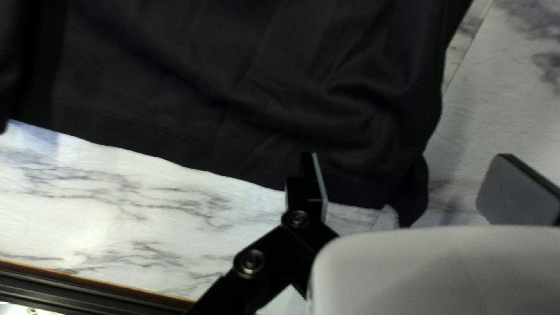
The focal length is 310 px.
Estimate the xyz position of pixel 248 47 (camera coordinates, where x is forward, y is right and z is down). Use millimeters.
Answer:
(161, -12, -59)

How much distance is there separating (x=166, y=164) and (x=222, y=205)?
0.046 m

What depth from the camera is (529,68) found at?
168mm

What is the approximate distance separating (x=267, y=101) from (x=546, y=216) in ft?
0.429

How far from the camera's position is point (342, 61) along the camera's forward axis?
0.552ft

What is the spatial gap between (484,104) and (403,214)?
8.3 cm

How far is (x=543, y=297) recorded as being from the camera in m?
0.062

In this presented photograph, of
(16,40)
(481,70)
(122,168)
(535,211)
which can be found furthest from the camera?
(122,168)

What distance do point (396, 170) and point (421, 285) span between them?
134mm

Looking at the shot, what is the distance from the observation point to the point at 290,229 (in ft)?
0.332

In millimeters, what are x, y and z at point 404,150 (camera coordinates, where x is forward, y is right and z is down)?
(185, 80, -5)

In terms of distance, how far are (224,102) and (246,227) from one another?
0.094 m

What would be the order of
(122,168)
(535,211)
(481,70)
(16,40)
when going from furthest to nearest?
(122,168)
(481,70)
(16,40)
(535,211)

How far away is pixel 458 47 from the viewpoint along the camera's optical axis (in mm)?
165

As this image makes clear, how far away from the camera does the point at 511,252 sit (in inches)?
2.84

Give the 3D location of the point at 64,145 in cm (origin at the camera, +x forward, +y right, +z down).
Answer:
(19.6, -13.1, -0.9)

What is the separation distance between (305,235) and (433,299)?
0.139 feet

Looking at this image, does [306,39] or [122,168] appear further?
[122,168]

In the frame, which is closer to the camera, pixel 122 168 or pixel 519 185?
pixel 519 185

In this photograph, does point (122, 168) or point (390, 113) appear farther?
point (122, 168)

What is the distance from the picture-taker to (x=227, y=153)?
0.192 m

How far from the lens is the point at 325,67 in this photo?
17.0 cm

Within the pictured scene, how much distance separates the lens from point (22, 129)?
0.630 ft
